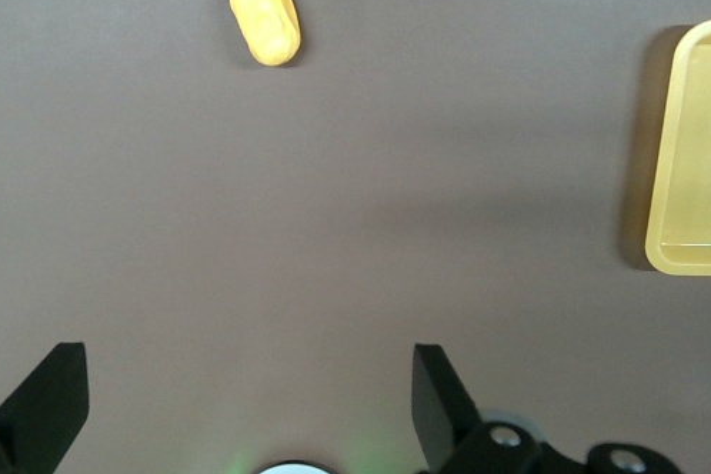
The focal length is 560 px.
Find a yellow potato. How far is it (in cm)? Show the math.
Location: (263, 9)
Endpoints: (240, 29), (293, 6)
Size in the image = √((293 − 240)² + (29 − 6)²) = 58 px
Real size ≈ 5.4 cm
Distance = focal length × real size ÷ size in the image = 560 × 5.4 ÷ 58 = 52.1 cm
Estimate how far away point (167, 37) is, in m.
0.583
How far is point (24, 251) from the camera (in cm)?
65.0
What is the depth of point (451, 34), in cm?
56.3
